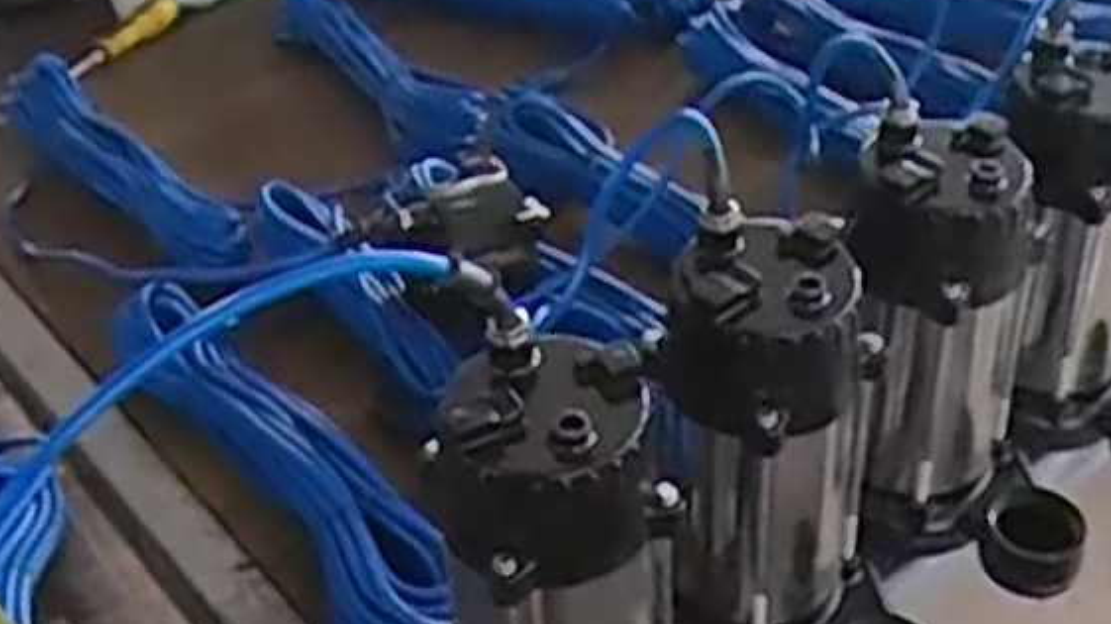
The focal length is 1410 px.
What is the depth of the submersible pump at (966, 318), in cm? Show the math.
Opposite edges: (988, 111), (1007, 587)
True size ≈ 25.5 cm
Size in the image = √((1007 - 988)² + (587 - 111)²) = 476 px
Distance = focal length · true size / size in the image = 1410 · 25.5 / 476 = 75.5 cm
